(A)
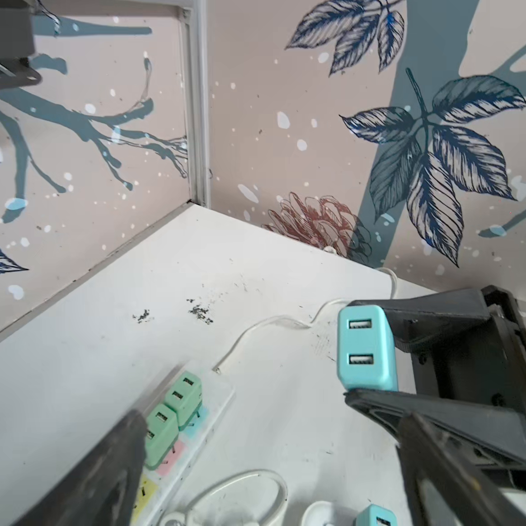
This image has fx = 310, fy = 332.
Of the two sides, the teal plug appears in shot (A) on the left.
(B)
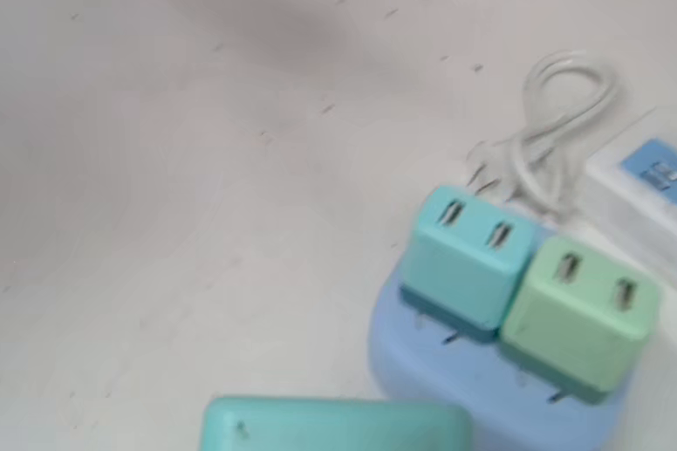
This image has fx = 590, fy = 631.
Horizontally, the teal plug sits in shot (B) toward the right.
